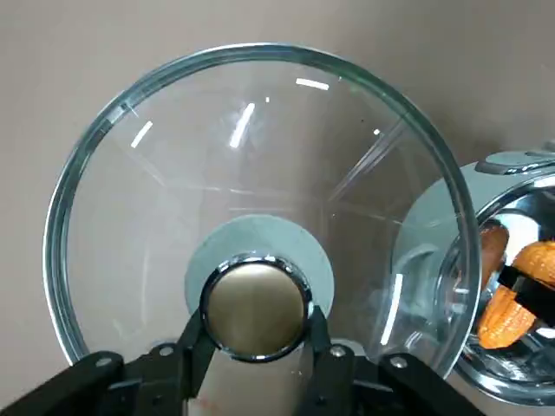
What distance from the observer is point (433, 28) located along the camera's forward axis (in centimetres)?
39.2

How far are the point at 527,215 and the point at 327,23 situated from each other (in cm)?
31.4

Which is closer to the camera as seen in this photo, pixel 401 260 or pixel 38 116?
pixel 401 260

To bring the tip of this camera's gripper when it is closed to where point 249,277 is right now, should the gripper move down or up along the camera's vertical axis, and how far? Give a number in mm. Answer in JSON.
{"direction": "up", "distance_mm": 25}

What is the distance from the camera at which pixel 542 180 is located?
301 mm

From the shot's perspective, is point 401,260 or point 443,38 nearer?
point 401,260

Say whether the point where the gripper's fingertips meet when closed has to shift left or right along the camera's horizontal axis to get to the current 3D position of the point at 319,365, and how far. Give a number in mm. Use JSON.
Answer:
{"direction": "right", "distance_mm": 20}

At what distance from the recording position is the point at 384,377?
3.84 inches

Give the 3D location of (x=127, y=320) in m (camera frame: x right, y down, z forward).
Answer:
(-0.110, 0.078, 0.242)

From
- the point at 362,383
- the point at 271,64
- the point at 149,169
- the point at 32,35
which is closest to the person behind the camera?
the point at 362,383

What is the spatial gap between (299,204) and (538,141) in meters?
0.307

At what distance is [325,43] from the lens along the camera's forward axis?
1.295ft

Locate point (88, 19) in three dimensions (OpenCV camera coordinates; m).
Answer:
(-0.223, -0.226, 0.389)

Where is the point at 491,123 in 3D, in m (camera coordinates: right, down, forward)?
(0.261, -0.110, 0.410)

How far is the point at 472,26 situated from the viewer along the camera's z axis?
391mm

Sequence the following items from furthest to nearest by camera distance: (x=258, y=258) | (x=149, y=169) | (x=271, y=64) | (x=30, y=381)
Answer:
1. (x=30, y=381)
2. (x=149, y=169)
3. (x=271, y=64)
4. (x=258, y=258)

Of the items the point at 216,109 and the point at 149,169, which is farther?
the point at 149,169

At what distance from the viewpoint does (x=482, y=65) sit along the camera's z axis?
398mm

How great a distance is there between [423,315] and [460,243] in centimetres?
5.3

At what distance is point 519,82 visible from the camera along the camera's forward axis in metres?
0.401

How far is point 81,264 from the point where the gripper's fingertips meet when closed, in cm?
12.9

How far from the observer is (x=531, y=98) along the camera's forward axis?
404mm

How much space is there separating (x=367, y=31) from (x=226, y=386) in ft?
1.295

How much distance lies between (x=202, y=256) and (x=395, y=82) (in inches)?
13.92

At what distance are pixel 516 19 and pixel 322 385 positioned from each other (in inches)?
19.12

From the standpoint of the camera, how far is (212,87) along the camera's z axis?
0.651ft

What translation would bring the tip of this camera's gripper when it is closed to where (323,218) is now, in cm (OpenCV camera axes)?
(6.2, -4.3, 25.7)
